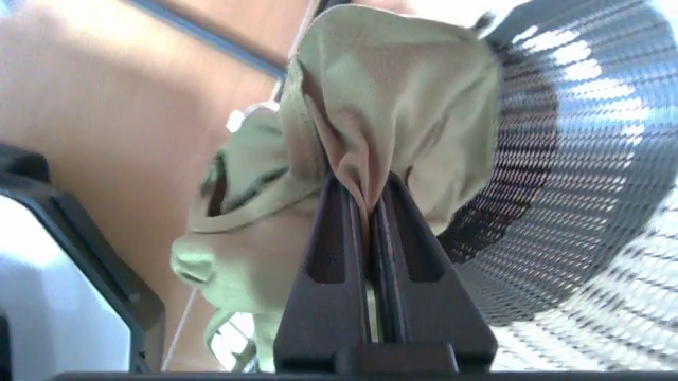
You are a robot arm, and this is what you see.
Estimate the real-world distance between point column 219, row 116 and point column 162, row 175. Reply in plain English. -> The Euclidean distance from point column 219, row 116 to point column 162, row 175 measures 5.0in.
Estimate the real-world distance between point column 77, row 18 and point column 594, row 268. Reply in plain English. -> The Euclidean distance from point column 77, row 18 to point column 594, row 268 measures 28.1in.
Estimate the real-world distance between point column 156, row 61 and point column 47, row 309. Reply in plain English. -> The Euclidean distance from point column 156, row 61 to point column 47, row 309 measures 14.1in.
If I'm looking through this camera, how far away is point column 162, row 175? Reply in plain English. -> Point column 162, row 175 appears at a camera distance of 20.8in.
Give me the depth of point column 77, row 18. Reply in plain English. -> The estimated depth of point column 77, row 18 from the camera is 18.1in.
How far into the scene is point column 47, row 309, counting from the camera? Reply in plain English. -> The camera sees point column 47, row 309 at a depth of 11.2in.
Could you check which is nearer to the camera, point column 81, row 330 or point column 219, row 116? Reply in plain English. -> Of point column 81, row 330 and point column 219, row 116, the lower depth value goes to point column 81, row 330.
